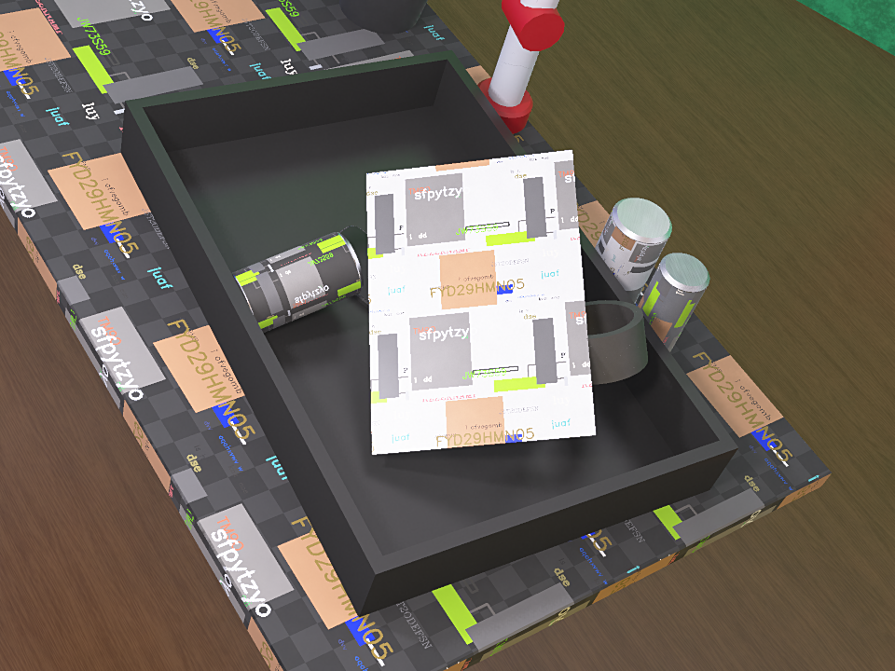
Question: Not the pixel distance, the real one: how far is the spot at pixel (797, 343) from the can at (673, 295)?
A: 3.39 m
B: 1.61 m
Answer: B: 1.61 m

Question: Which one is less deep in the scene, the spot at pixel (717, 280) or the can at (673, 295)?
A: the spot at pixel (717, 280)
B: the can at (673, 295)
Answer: B: the can at (673, 295)

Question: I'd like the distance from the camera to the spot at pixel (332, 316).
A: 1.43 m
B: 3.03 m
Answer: A: 1.43 m

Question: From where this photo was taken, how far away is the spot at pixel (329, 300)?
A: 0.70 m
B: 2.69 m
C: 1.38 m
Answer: C: 1.38 m

